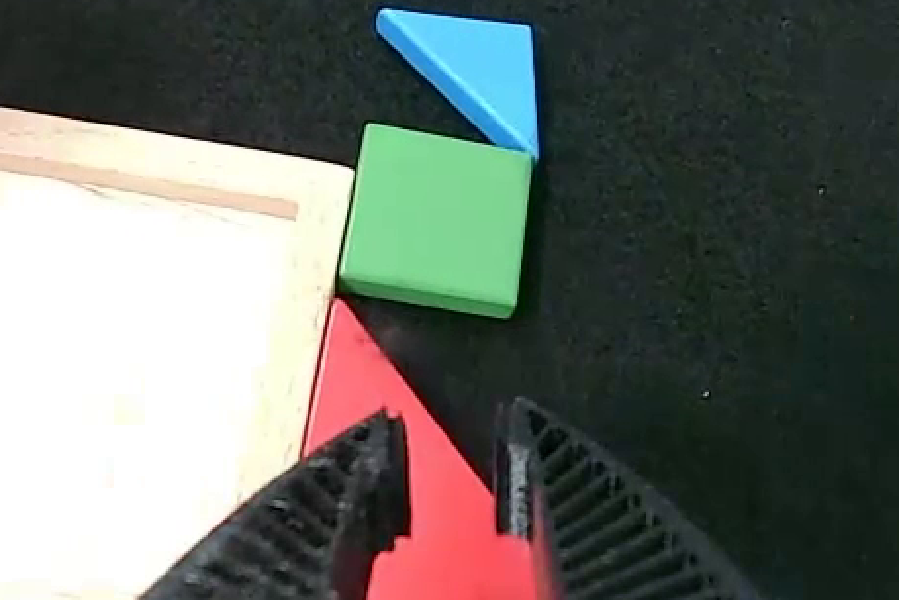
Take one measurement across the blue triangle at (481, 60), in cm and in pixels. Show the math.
Actual span ≈ 2.4 cm
Edge pixels: (445, 99), (516, 24)
Span in pixels = √((516 - 445)² + (99 - 24)²) = 103 px
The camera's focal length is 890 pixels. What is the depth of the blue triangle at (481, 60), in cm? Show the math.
Depth = focal length · actual span / span in pixels = 890 · 2.4 / 103 = 20.7 cm
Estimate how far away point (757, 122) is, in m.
0.208
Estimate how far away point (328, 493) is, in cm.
11.0
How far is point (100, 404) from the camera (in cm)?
16.3
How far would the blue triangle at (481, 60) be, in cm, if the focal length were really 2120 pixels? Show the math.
Depth = focal length · actual span / span in pixels = 2120 · 2.4 / 103 = 49.4 cm
